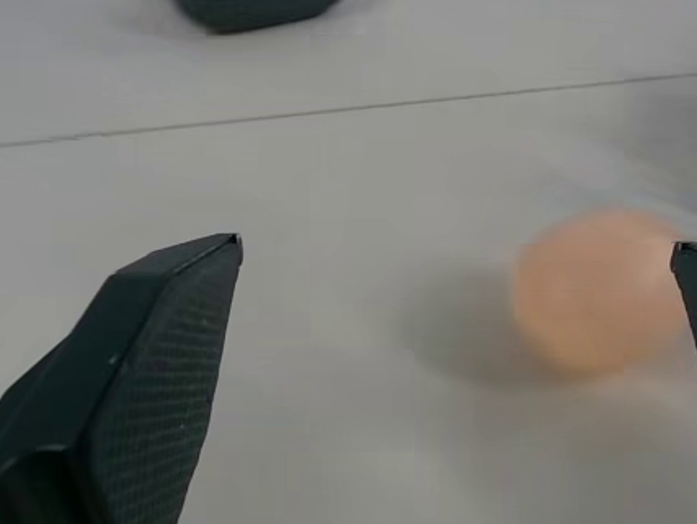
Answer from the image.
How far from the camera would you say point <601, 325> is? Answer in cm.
Around 14.6 cm
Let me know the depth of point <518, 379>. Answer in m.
Around 0.155 m
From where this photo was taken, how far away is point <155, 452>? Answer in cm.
Around 7.2 cm
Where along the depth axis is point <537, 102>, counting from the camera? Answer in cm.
Around 27.0 cm
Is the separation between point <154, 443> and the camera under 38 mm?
No
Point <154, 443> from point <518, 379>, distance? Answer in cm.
Around 10.4 cm
